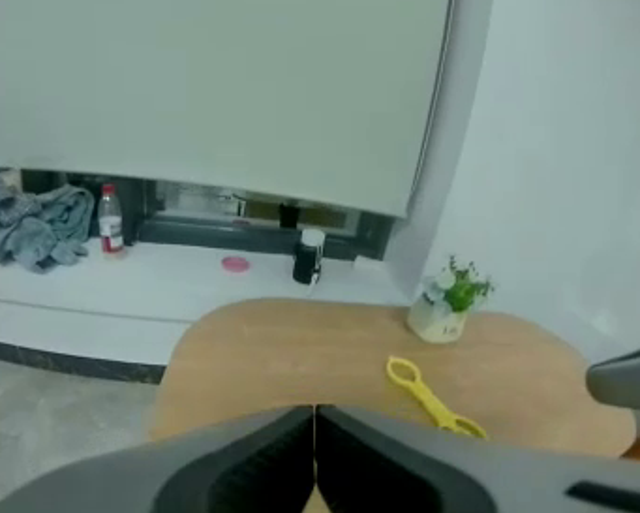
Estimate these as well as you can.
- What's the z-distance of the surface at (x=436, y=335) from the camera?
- 55.8 cm
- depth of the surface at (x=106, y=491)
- 4.2 cm
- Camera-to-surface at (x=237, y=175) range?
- 76.7 cm
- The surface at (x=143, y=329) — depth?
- 70.5 cm
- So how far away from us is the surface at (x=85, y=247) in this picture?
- 75.4 cm
